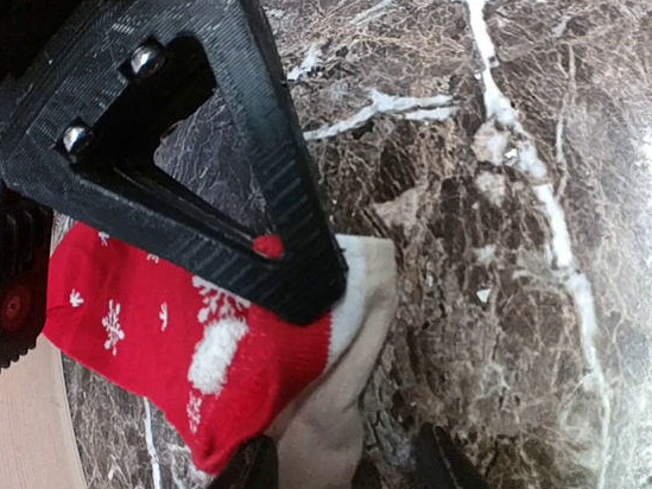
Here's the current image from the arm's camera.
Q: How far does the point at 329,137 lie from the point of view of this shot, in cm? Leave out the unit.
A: 14.3
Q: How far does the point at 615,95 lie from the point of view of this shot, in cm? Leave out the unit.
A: 9.5
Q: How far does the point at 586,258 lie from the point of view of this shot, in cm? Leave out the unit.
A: 9.3
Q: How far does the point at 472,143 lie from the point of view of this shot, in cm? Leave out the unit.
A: 11.6
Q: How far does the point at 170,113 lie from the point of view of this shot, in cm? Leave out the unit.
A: 9.6
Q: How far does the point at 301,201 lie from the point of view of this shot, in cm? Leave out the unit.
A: 7.9
